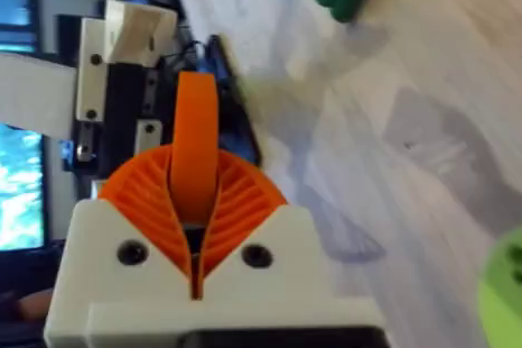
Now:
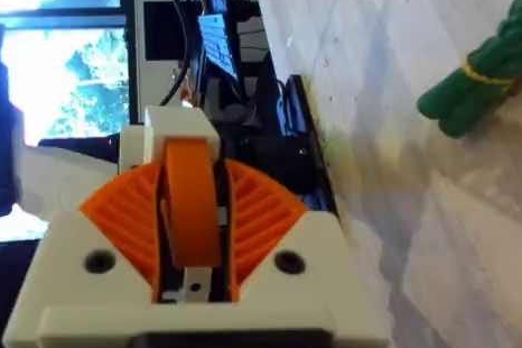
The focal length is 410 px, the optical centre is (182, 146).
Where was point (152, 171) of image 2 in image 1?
on the gripper
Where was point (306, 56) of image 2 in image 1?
[223, 17]
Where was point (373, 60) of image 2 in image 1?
out of view
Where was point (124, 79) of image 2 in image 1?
hidden
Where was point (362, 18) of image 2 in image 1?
out of view
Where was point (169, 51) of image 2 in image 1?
hidden
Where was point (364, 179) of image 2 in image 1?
[275, 96]
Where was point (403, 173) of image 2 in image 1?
[306, 74]
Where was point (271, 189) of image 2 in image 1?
on the gripper
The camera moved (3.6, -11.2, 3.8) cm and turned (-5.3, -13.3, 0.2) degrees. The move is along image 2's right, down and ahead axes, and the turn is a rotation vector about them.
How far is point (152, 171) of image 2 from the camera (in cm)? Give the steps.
Match in image 1: it moves with the camera, so can't triangulate
Depth by eye ≈ 15.9 cm
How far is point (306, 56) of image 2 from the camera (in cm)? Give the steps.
Match in image 1: (223, 17)
Lens distortion: small
Corrected for the turn = (223, 17) rotated by (5.3, 13.3, -0.2) degrees = (326, -35)
Disparity in y = -35 - 56 = -91 px
Pixels from centre = -35 - 146 = -181 px
Depth = (focal length × move down - pixels from centre × move ahead) / disparity = (410 × (-11.2) - (-181) × 3.8) / (-91) = (-4592 - (-687.8)) / (-91) = -3904.2 / (-91) = 42.9 cm
